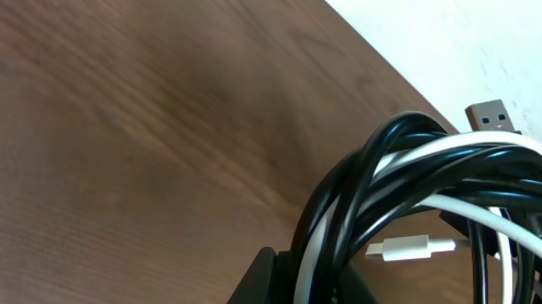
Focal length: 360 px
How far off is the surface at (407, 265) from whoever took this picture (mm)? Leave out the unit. 546
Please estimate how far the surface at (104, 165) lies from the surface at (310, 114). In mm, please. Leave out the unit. 264
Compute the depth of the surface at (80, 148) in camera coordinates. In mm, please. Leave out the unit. 318
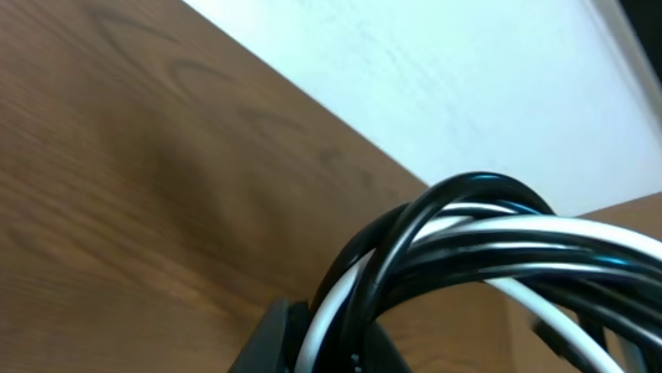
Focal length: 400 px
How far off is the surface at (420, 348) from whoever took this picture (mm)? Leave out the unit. 615
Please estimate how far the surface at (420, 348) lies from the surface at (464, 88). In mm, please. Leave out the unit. 394
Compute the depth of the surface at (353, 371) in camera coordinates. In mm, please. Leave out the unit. 77
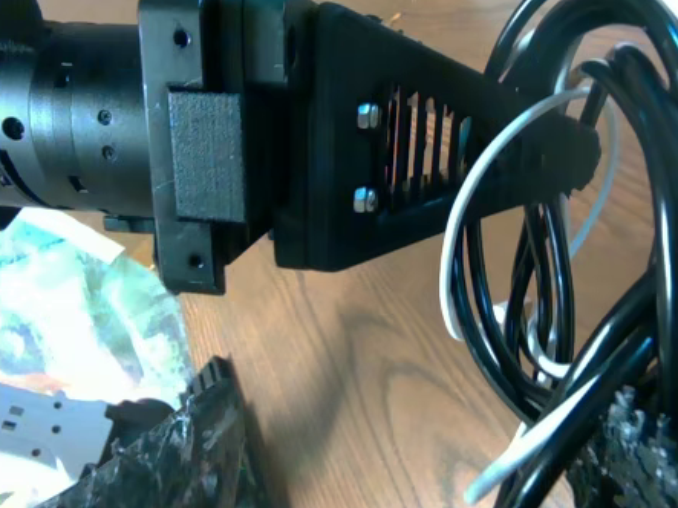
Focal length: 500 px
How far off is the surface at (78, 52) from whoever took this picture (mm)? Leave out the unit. 133
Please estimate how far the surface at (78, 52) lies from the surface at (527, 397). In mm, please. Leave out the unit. 145
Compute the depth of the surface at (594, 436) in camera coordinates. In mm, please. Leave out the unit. 80
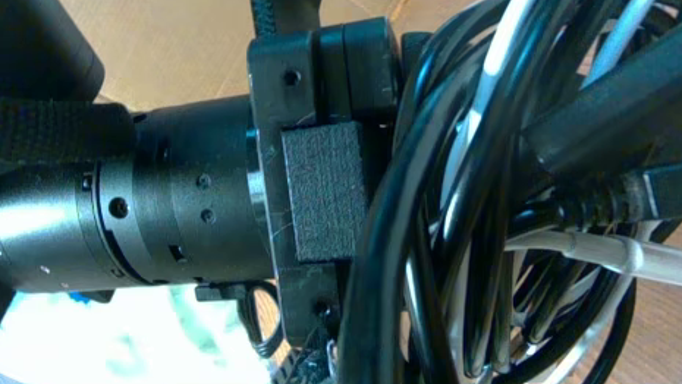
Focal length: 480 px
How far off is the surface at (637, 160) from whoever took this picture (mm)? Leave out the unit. 95
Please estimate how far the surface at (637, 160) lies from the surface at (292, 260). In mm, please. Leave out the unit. 72
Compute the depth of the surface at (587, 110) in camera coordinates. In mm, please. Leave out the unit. 84
